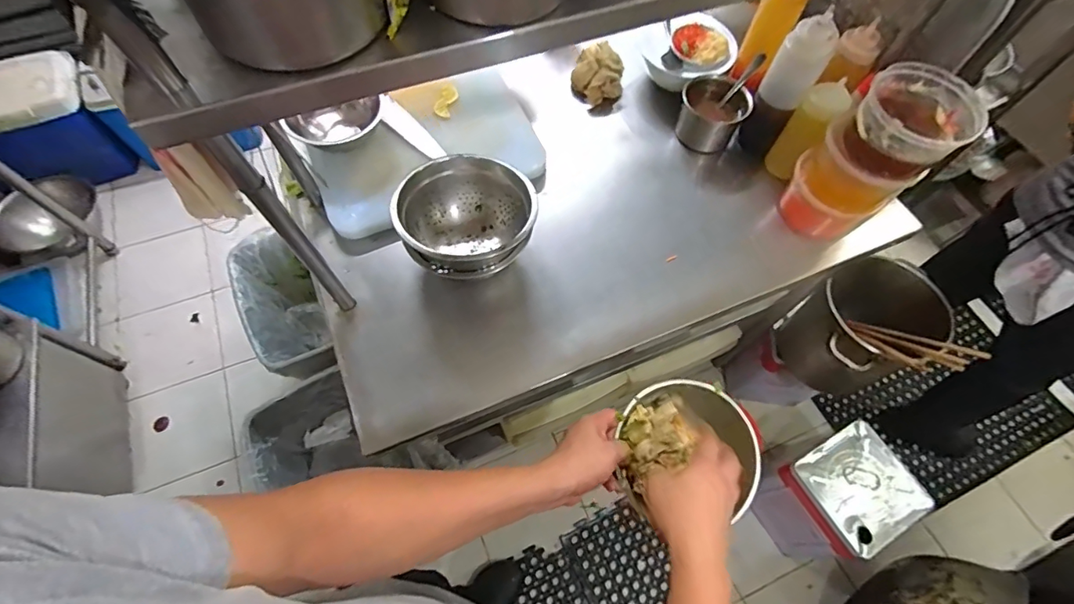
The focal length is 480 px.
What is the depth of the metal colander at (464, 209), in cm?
75.8
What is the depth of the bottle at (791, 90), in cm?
82.5
